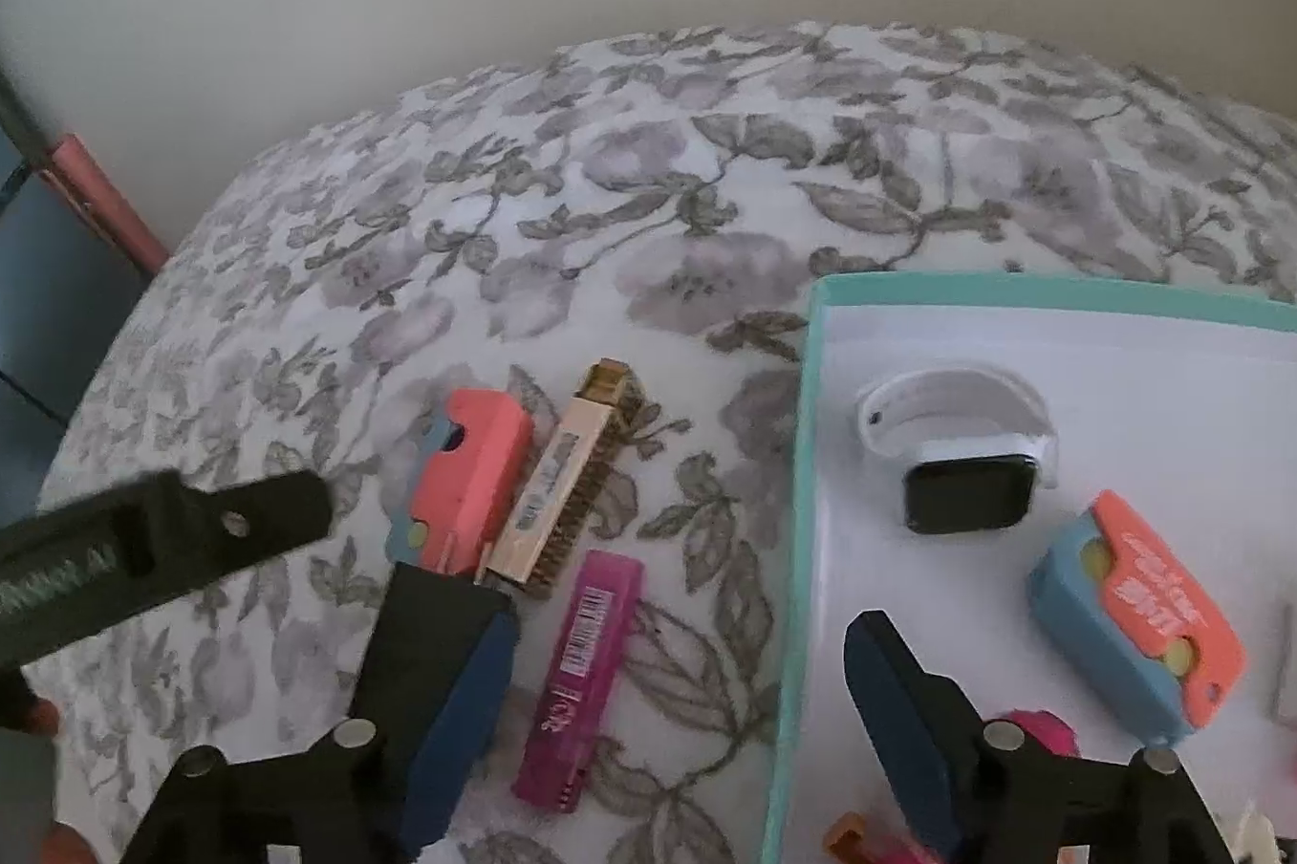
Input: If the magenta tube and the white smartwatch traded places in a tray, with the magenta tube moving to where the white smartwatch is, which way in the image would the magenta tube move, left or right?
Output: right
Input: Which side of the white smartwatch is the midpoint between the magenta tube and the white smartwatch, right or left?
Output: left
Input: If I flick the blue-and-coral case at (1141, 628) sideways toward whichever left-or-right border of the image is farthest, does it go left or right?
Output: left
